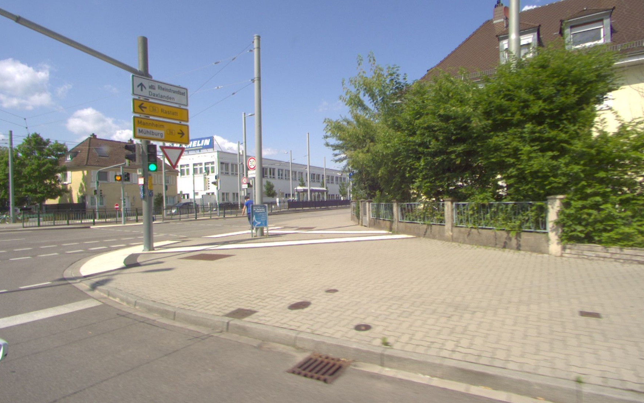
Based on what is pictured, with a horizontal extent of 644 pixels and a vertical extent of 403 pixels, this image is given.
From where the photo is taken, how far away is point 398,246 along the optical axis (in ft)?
33.4

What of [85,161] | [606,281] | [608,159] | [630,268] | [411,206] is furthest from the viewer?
[85,161]

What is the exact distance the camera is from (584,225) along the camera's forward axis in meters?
7.25

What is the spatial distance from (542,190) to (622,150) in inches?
63.1

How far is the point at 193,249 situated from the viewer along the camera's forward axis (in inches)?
433

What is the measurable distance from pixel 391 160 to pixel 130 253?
929 centimetres

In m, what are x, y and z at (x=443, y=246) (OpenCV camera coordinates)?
(3.35, 1.19, 9.85)

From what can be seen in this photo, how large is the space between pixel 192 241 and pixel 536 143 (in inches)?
440

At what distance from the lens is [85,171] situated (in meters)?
43.0

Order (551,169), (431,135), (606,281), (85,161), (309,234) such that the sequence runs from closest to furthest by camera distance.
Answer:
(606,281) < (551,169) < (431,135) < (309,234) < (85,161)

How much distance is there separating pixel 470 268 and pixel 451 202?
3835 millimetres

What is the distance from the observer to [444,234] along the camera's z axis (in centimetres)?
1075

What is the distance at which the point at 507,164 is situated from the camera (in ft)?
27.5

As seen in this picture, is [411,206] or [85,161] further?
[85,161]

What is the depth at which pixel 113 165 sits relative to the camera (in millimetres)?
45182

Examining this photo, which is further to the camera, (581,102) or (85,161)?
(85,161)

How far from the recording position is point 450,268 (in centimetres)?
689

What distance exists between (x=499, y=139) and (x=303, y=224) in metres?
13.9

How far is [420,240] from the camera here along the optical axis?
11.3m

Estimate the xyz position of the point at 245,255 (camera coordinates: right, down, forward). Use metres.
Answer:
(-1.99, 1.35, 9.35)

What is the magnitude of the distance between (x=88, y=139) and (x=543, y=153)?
53.0 m

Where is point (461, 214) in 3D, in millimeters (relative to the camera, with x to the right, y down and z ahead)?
(4050, 365, 10367)

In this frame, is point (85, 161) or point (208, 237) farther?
point (85, 161)
